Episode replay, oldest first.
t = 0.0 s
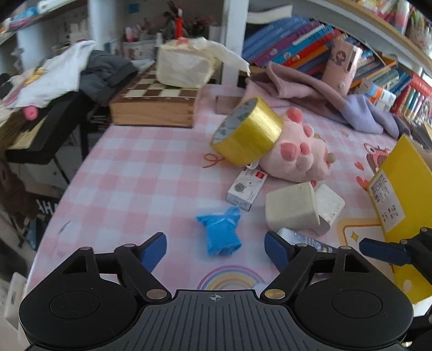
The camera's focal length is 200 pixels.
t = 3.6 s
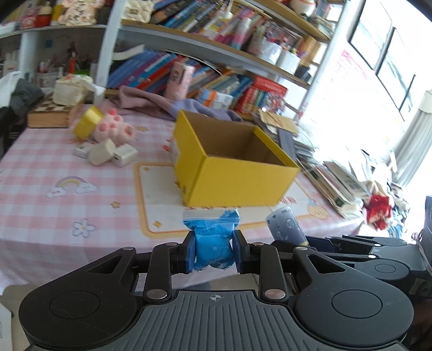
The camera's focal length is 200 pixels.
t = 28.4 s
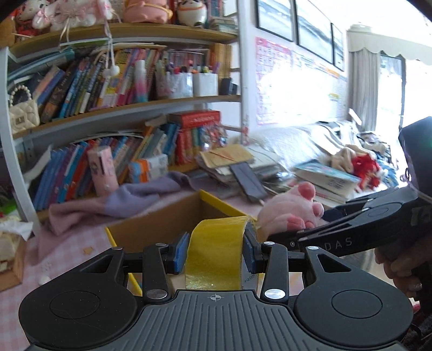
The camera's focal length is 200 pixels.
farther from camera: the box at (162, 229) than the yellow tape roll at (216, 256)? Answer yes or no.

Yes.

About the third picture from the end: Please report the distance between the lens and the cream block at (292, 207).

18.9 cm.

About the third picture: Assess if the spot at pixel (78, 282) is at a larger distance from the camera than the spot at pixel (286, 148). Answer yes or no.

No.

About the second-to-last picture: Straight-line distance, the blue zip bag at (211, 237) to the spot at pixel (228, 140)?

47.7 cm.

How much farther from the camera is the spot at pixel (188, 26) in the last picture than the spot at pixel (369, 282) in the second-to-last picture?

53.7 cm.

